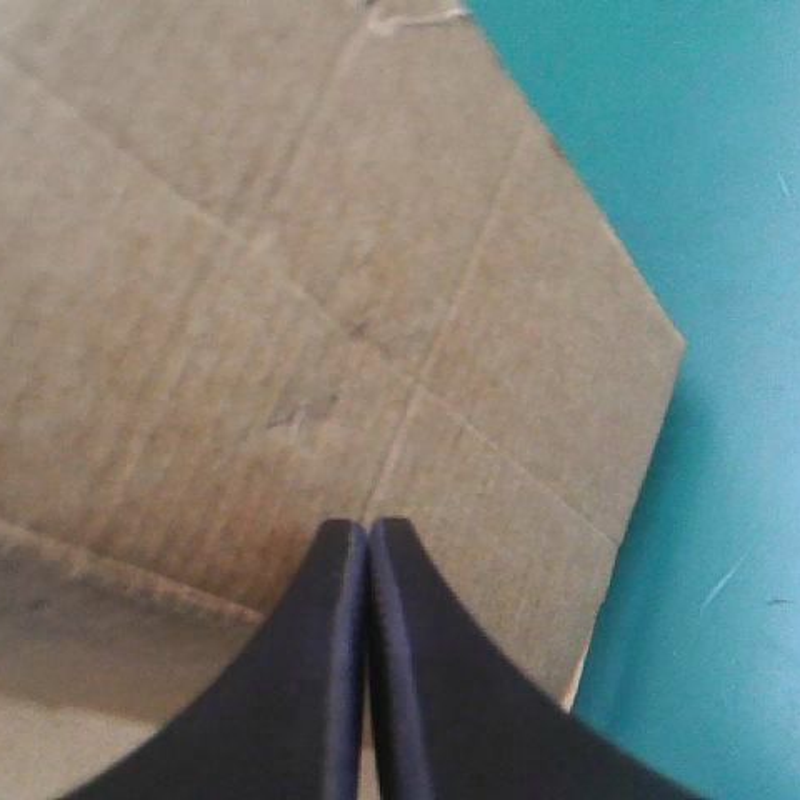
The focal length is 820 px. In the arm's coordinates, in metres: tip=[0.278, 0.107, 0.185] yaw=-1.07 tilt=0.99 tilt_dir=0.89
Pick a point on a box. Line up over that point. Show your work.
Box: pixel (237, 334)
Where the gripper would land: (584, 690)
Error right in the picture ≈ -0.001 m
Error up in the picture ≈ 0.025 m
Picture right, in the arm's axes = (cos(yaw), sin(yaw)) = (cos(-1.07), sin(-1.07)) = (0.480, -0.877)
Picture up, in the arm's axes = (-sin(yaw), cos(yaw)) = (0.877, 0.480)
Move = error right × picture right + error up × picture up = -0.001 × (0.480, -0.877) + 0.025 × (0.877, 0.480) = (0.021, 0.013) m
Target = tip + move = (0.278, 0.107) + (0.021, 0.013) = (0.299, 0.120) m
Distance to move = √(0.021² + 0.013²) = 0.025 m
Already lined up (within 0.02 m)? 0.025 ≥ 0.02, so no
